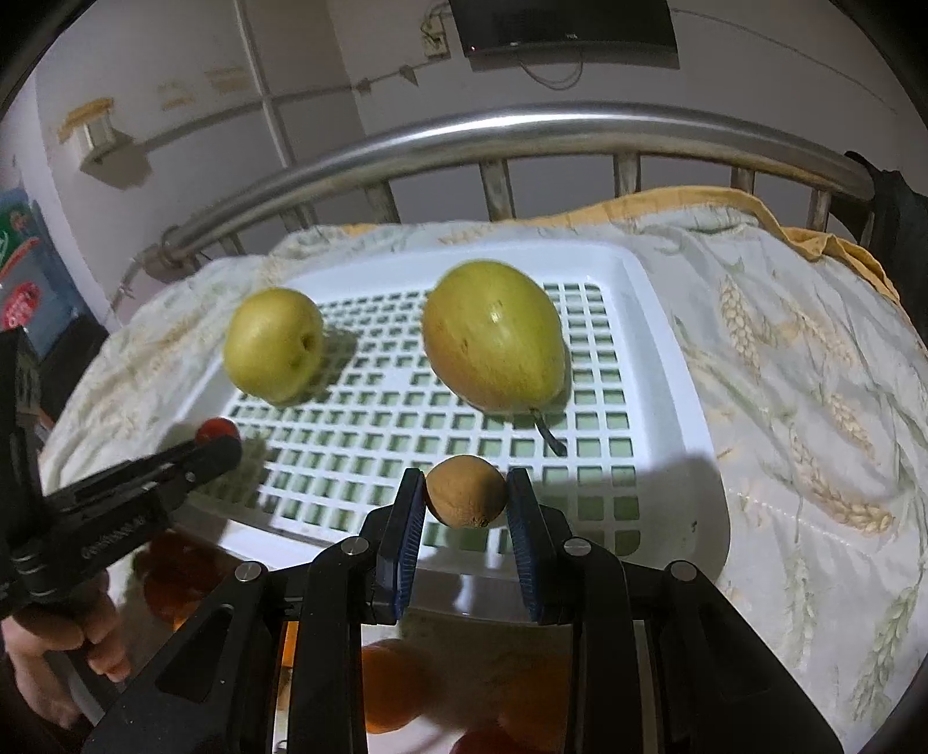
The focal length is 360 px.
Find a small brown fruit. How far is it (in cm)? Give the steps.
Position in the image: (465, 490)
Edges: (466, 455), (466, 528)
Size in pixels = 528 - 455 = 73 px
Actual size ~ 2.5 cm
Distance = focal length * actual size / size in pixels = 360 * 2.5 / 73 = 12.3 cm
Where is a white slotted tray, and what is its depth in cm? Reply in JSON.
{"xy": [684, 370], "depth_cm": 14.5}
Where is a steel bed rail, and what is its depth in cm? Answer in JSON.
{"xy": [521, 130], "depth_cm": 27.7}
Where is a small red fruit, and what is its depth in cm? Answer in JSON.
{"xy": [217, 430], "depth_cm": 16.9}
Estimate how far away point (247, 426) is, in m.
0.211
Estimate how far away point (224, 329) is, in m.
0.332
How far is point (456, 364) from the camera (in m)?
0.154
